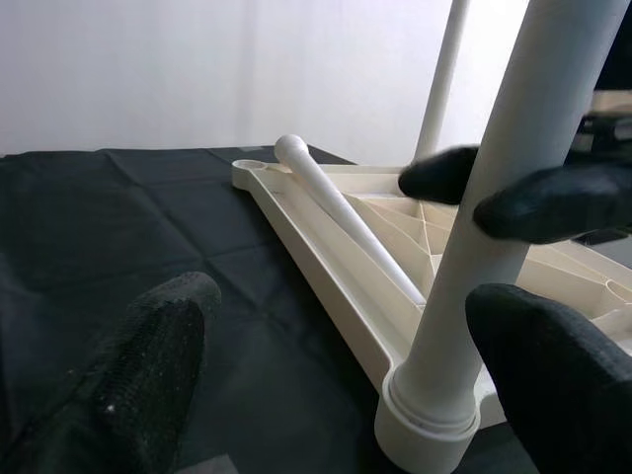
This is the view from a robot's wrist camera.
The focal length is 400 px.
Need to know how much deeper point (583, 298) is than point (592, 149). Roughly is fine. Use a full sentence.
Along the optical axis, point (583, 298) is offset behind point (592, 149) by 0.18 m.
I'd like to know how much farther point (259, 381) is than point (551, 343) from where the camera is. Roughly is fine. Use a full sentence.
In this image, point (259, 381) is behind point (551, 343) by roughly 0.17 m.
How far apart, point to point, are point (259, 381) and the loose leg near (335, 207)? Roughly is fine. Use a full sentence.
The Euclidean distance from point (259, 381) to the loose leg near (335, 207) measures 0.21 m.
